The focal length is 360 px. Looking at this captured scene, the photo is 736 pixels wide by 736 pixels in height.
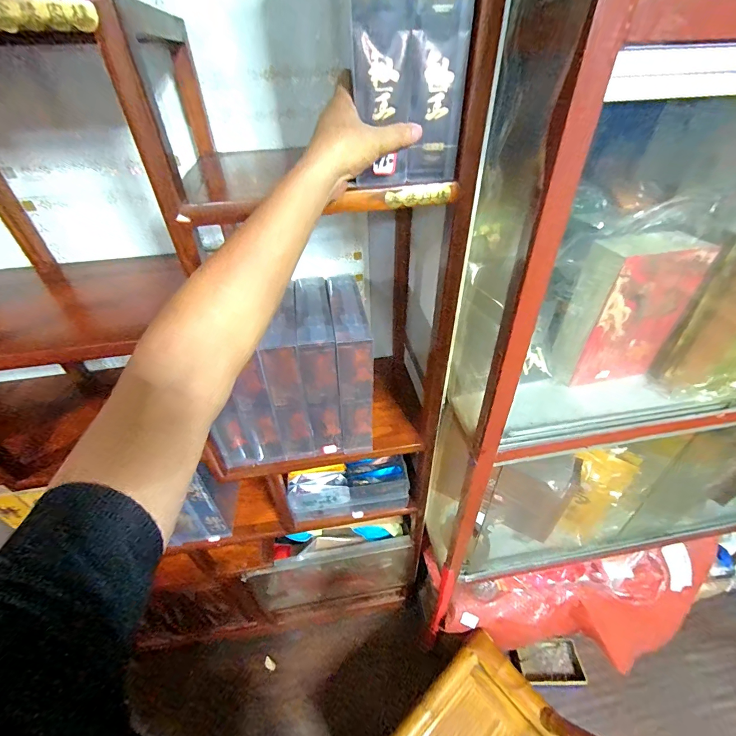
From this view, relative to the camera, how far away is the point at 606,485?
832 millimetres

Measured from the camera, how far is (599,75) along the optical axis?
266 mm

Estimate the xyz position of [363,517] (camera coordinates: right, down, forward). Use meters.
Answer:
(-0.012, 0.371, 0.893)

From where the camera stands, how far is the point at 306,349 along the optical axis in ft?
1.776

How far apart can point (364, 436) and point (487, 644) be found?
2.428 ft

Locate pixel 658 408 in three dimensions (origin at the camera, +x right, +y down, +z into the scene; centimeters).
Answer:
(49.5, 6.8, 61.2)

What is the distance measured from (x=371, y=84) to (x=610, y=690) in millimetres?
1811

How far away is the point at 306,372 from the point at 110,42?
414 mm

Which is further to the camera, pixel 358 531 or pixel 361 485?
pixel 358 531

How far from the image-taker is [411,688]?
122.4 cm

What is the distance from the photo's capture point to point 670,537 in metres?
0.957

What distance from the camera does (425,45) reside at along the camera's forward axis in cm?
34.1

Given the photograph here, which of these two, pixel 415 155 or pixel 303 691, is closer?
pixel 415 155

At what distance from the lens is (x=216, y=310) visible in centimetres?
28.7

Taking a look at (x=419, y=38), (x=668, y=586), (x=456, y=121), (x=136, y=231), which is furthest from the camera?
(x=668, y=586)

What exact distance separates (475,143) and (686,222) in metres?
0.428

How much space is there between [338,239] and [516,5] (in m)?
0.450

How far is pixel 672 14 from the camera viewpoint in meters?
0.256

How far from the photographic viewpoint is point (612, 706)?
1.191 m

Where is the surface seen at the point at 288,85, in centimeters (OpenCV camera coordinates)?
(-12.5, -44.5, 56.5)

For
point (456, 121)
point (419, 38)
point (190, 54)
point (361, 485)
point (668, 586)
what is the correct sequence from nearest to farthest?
point (419, 38), point (456, 121), point (190, 54), point (361, 485), point (668, 586)

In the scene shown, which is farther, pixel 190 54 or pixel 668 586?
pixel 668 586

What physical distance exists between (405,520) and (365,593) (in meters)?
0.352
